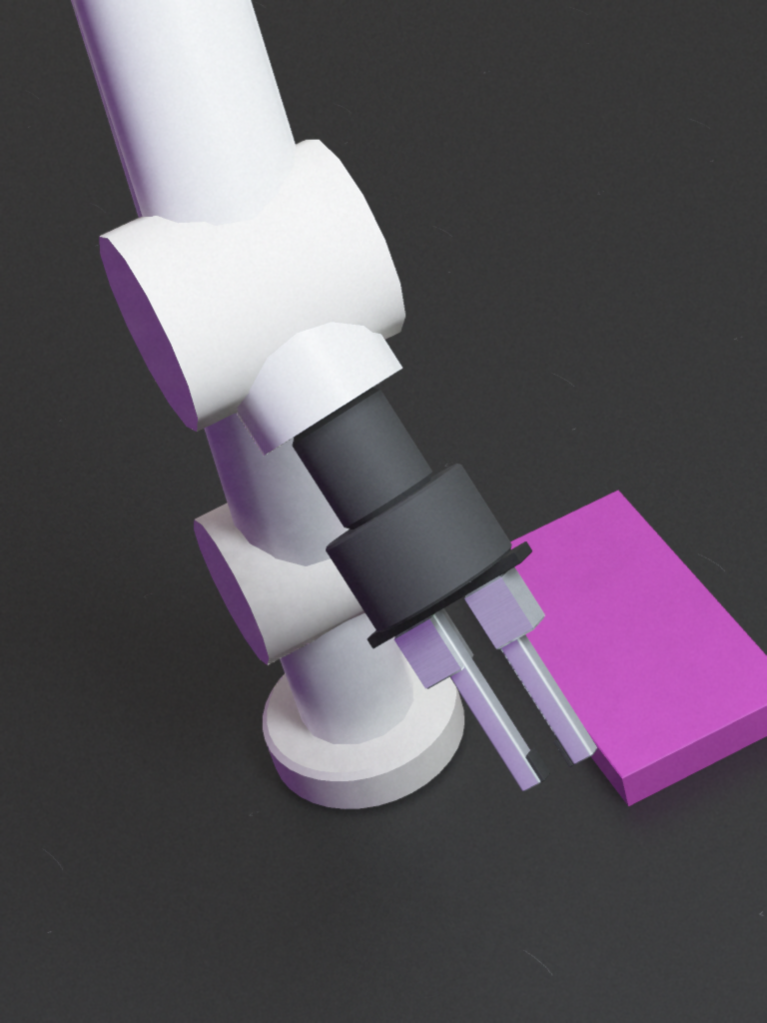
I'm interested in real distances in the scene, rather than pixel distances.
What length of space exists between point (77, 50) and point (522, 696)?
106.6 centimetres

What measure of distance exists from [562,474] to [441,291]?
26.5 cm

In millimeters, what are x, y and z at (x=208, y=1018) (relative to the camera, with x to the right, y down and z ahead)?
(-106, 305, 1398)

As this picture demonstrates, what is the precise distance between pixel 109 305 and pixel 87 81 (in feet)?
1.279

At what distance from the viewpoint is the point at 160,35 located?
1017 millimetres

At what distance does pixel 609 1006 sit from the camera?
1.340m

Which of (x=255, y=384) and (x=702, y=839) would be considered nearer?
(x=255, y=384)

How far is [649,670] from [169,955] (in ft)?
1.159

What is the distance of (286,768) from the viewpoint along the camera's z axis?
4.912ft

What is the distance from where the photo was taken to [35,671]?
1661 mm

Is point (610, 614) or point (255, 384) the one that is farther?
point (610, 614)

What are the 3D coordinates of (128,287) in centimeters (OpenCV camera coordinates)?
(-11.6, -10.2, 105.4)

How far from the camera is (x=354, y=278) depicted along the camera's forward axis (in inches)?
40.97

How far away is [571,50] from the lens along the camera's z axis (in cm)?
212.3

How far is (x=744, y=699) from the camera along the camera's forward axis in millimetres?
1454

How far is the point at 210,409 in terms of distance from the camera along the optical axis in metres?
1.046

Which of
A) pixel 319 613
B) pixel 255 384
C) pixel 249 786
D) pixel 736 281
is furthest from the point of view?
pixel 736 281
